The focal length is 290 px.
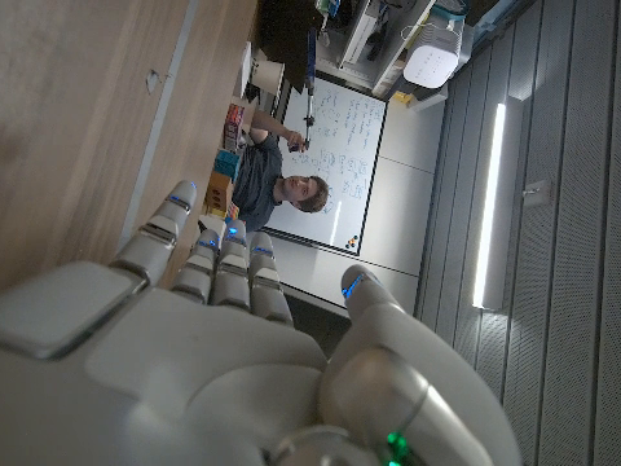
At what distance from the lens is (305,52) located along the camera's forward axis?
87.1cm

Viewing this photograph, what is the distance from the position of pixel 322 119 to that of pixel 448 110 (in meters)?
1.275

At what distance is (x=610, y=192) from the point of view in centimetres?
135.2

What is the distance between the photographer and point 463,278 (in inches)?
79.88

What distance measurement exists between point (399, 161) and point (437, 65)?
749mm

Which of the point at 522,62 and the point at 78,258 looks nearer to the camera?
the point at 78,258

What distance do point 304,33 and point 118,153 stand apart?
0.791 meters

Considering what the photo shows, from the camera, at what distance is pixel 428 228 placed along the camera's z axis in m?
2.534

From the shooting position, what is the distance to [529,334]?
1516 mm

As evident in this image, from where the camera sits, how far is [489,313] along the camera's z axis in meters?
1.762

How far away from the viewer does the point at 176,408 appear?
5.2cm

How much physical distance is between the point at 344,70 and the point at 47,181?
2.519 meters

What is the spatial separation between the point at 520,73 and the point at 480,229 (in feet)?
3.222

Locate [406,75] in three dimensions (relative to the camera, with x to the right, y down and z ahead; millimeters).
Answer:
(659, -1006, 2074)

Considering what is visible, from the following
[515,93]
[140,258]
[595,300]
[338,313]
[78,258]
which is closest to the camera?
[140,258]

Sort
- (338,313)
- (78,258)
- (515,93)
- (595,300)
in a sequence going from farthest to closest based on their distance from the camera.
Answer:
1. (515,93)
2. (595,300)
3. (338,313)
4. (78,258)

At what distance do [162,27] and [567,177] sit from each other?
193.0 centimetres

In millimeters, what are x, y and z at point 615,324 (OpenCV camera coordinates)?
(1187, 333, 1212)

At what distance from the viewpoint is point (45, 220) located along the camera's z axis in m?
0.138

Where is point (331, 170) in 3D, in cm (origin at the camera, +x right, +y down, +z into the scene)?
(15.0, -42.8, 215.9)

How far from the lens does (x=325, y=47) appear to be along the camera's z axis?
2321mm

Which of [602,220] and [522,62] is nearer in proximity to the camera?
[602,220]
